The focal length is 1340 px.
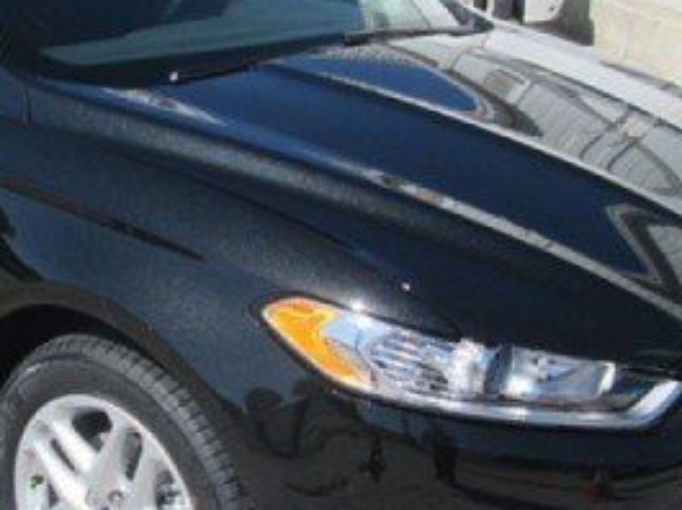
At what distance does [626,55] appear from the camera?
11080mm

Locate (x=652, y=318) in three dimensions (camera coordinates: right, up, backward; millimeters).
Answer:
(538, -110, -2429)

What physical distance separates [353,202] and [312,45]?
0.95m

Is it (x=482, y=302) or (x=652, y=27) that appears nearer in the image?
(x=482, y=302)

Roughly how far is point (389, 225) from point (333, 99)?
600 mm

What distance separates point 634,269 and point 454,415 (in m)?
0.48

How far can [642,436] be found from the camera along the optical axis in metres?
2.34

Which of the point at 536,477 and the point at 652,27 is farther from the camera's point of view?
the point at 652,27

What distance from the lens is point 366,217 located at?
2465 mm

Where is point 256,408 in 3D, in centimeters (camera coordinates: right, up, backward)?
(-15, -27, -236)

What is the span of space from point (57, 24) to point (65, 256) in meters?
0.67

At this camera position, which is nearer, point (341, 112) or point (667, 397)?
point (667, 397)

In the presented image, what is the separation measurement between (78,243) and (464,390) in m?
0.81

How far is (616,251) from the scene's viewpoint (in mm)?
2563

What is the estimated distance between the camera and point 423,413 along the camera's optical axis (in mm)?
2294

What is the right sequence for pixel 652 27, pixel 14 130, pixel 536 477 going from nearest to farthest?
pixel 536 477 → pixel 14 130 → pixel 652 27

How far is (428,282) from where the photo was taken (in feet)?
7.74

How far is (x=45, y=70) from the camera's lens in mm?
2824

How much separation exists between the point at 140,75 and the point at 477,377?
1.08 metres

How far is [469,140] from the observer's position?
2869 mm

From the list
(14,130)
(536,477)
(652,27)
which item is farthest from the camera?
(652,27)

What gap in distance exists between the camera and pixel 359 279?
2.35 m

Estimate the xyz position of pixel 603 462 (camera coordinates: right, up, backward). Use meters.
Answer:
(0.43, -0.35, -2.31)
